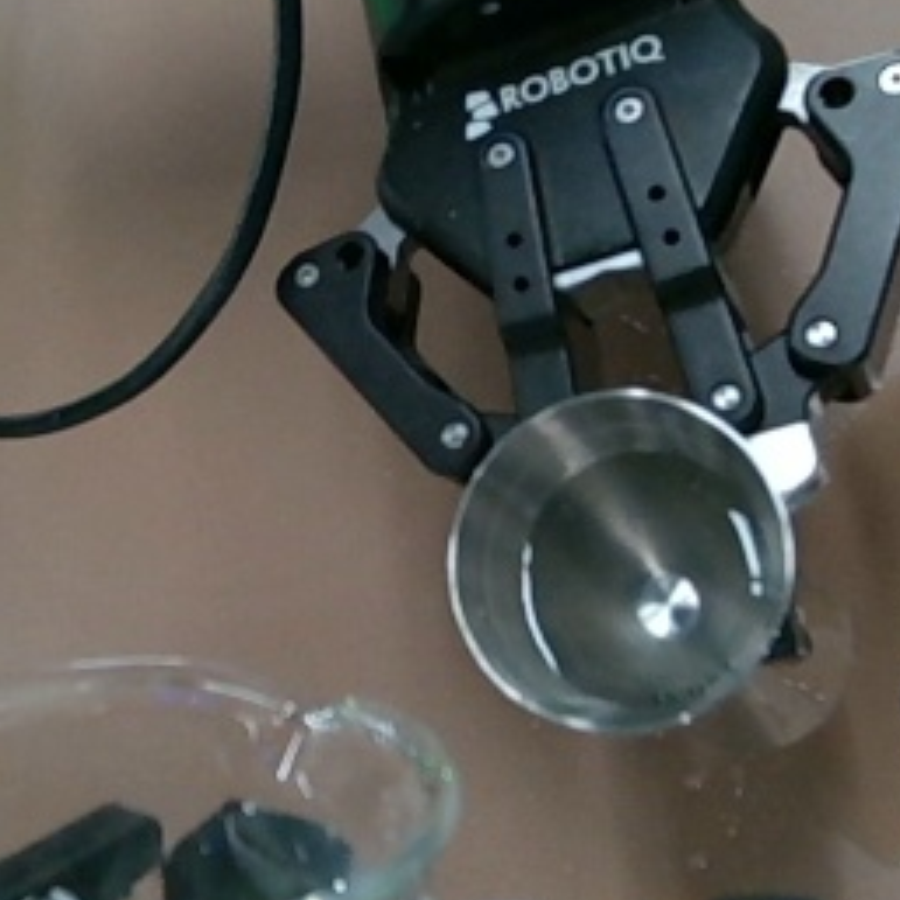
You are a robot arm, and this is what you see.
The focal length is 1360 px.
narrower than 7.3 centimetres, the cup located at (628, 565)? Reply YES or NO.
YES

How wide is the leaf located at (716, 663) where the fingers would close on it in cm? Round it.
not in frame

